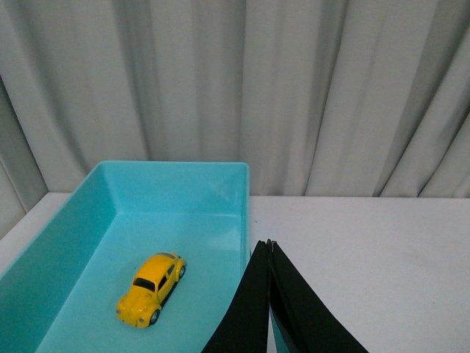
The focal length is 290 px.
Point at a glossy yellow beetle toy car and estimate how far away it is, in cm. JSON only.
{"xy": [160, 272], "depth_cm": 35.7}
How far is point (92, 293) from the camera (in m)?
0.379
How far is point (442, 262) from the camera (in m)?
0.443
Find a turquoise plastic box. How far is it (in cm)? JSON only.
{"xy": [133, 211], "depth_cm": 52.0}
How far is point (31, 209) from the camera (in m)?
0.534
